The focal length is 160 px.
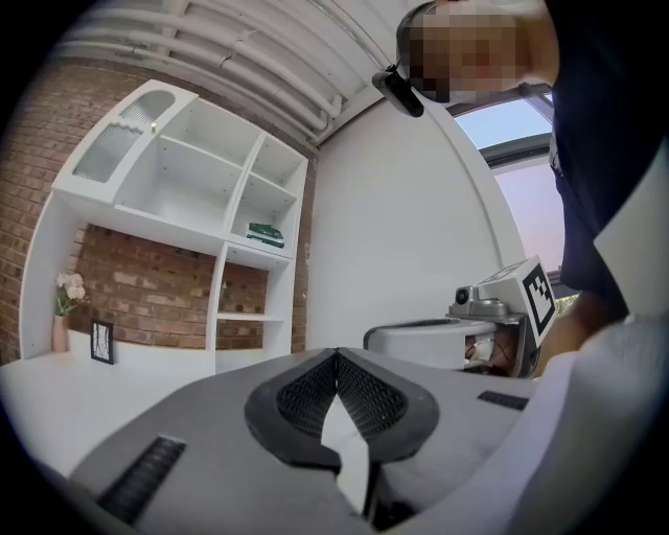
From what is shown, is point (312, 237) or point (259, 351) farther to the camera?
point (312, 237)

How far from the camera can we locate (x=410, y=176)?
75.3 cm

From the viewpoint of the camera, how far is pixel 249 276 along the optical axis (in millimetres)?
830

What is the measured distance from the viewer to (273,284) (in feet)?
2.493

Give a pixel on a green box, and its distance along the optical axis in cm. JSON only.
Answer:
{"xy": [263, 235], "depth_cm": 62.0}

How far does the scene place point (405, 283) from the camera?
67.6 centimetres

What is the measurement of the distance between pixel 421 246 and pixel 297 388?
73.4 centimetres

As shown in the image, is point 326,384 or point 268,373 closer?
point 268,373

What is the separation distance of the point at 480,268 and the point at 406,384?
0.670 m

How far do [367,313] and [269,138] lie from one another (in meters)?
1.099

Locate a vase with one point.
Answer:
(63, 320)

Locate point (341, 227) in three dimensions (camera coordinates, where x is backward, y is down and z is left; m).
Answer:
(-1.023, -0.268, -0.032)

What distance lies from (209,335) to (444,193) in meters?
1.131

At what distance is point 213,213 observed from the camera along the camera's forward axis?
664 mm

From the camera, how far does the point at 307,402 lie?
0.218 ft

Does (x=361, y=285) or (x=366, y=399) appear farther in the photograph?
(x=361, y=285)

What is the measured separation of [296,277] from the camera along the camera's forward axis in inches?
42.47

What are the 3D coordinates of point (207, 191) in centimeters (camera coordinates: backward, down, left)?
(-64.1, -39.7, 67.3)

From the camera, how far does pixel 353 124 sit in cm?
122.5
